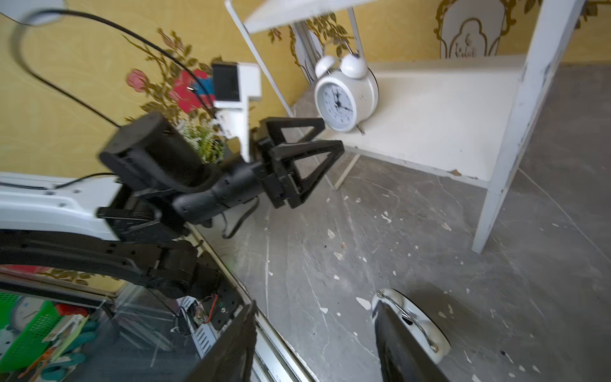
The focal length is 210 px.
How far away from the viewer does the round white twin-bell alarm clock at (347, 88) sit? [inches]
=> Looks like 10.6 in.
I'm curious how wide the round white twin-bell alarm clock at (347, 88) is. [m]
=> About 0.087 m.
